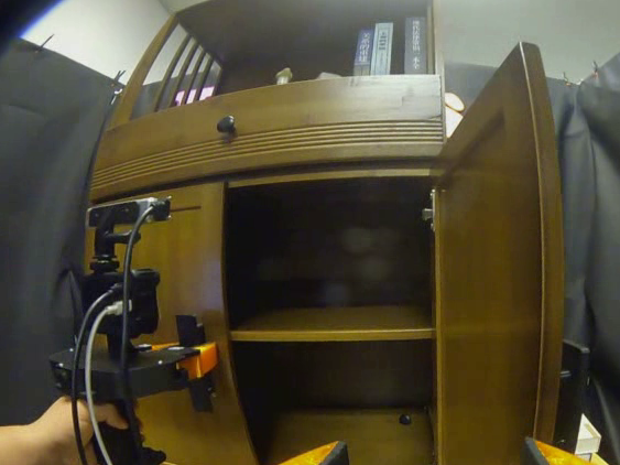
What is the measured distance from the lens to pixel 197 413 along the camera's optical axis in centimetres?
46.5

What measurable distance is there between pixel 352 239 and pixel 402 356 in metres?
0.319

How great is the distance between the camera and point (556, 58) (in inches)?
42.01

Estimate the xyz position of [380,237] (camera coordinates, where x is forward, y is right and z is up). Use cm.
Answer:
(75.2, 15.1, -1.2)

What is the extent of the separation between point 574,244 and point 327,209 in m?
0.720

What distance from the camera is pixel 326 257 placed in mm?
761

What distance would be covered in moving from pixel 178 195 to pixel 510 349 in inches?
19.02

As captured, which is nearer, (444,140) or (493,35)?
(444,140)

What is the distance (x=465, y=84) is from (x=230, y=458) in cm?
145.3

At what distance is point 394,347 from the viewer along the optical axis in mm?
732

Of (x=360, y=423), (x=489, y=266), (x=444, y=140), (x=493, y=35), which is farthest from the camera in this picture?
(x=493, y=35)

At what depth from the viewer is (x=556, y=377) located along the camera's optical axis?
10.9 cm

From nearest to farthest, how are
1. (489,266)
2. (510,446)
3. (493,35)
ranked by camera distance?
(510,446), (489,266), (493,35)

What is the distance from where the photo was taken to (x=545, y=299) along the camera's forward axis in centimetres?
11.6

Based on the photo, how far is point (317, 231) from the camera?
0.768 meters

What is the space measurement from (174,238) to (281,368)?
456 millimetres

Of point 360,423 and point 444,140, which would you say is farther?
point 360,423

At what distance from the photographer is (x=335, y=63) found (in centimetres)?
96.9

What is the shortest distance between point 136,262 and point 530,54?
54.6cm

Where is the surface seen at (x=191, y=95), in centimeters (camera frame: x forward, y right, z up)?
(98.8, -40.3, 48.5)

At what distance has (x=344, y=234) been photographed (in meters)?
0.763

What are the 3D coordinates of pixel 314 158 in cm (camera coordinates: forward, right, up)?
(46.7, 0.1, 11.2)

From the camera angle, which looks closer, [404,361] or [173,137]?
[173,137]
